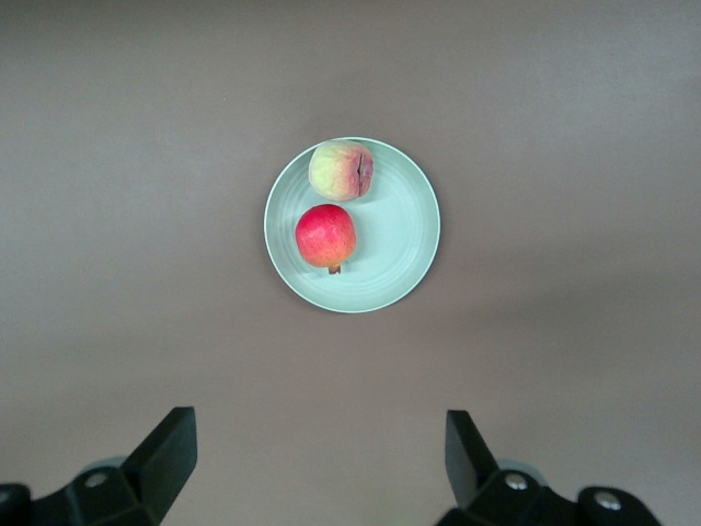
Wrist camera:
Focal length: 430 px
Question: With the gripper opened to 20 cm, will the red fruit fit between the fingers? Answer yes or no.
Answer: Yes.

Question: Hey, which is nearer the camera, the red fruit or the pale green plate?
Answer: The red fruit.

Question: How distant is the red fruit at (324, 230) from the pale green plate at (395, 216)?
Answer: ~11.9 cm.

